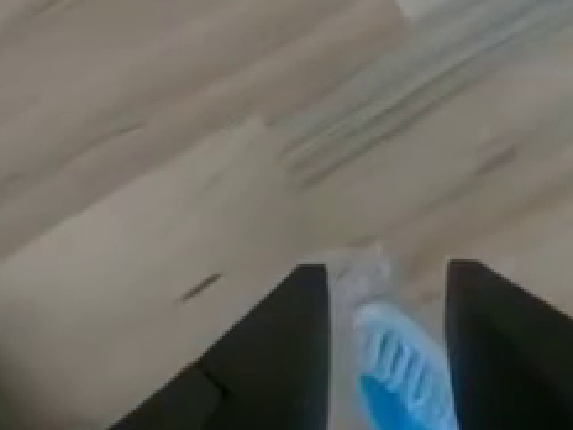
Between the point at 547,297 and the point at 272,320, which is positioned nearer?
the point at 272,320

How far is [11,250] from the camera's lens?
13.9 cm

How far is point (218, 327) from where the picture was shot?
138mm

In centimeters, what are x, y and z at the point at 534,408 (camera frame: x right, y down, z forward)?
(2.3, 1.8, 7.4)

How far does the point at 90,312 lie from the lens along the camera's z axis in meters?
0.14

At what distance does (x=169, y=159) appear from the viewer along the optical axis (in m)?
0.13

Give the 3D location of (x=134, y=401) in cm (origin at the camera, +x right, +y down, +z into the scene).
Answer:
(-2.6, 3.2, 14.3)

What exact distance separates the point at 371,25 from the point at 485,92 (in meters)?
0.02

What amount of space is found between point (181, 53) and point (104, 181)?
0.03 metres

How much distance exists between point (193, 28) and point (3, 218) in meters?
0.05

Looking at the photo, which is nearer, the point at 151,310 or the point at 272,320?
the point at 272,320

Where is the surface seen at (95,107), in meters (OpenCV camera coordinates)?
(-0.031, -0.018, 0.131)

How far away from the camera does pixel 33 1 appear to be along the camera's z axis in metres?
0.13

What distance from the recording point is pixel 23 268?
0.458 feet

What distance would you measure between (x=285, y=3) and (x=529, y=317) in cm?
6.4

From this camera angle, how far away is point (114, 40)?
128 mm

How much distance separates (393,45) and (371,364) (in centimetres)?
5.2

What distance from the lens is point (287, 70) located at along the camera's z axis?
12.6 cm

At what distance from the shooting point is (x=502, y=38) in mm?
121
